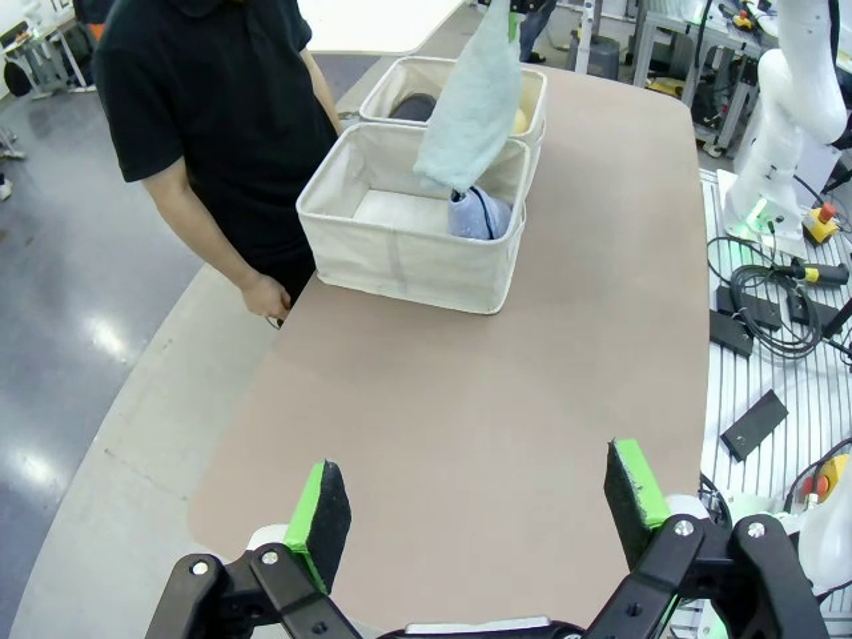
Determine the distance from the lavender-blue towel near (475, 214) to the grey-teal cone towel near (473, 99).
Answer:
roughly 5.3 inches
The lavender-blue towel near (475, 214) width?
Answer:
roughly 2.3 inches
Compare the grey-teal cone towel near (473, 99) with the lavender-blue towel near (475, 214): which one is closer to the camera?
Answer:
the grey-teal cone towel
